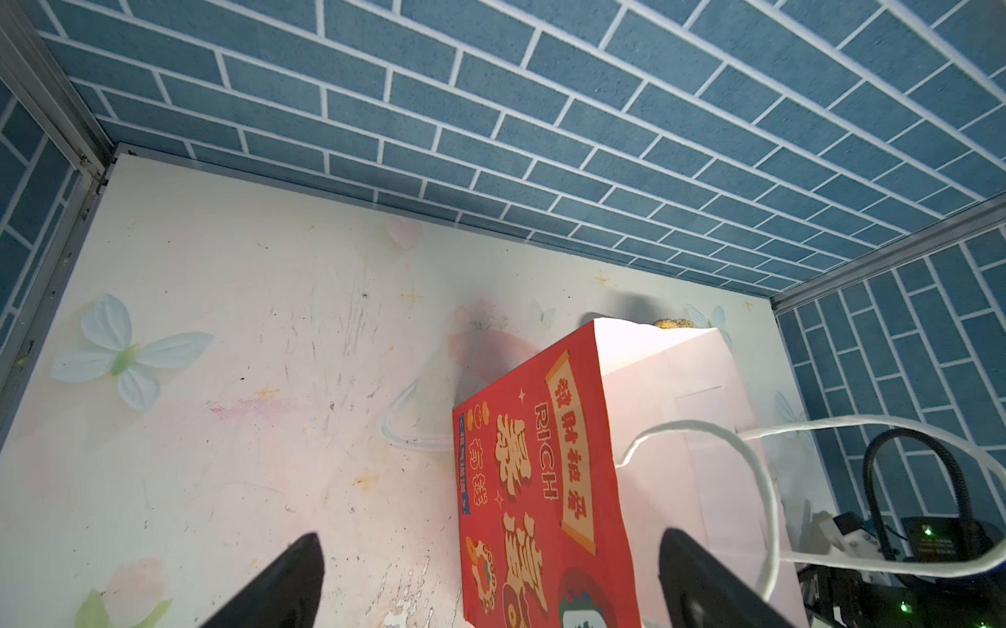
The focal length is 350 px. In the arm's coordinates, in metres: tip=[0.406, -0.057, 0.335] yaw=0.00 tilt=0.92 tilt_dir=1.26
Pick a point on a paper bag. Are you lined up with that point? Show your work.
Paper bag: pixel (543, 488)
Going straight down, the gripper lands at: (371, 514)
Gap right in the image ≈ 0.091 m
Gap up in the image ≈ 0.017 m
Image right, in the arm's axes = (cos(yaw), sin(yaw)) = (cos(0.00), sin(0.00)) = (1.000, 0.000)
Image up, in the arm's axes = (-sin(yaw), cos(yaw)) = (0.000, 1.000)
Move = gap right · image right + gap up · image up = 0.091 · (1.000, 0.000) + 0.017 · (0.000, 1.000) = (0.091, 0.017) m
Target = tip + move = (0.406, -0.057) + (0.091, 0.017) = (0.497, -0.040) m
Distance to move = √(0.091² + 0.017²) = 0.093 m
Lined up (within 0.02 m)? 0.093 ≥ 0.02, so no
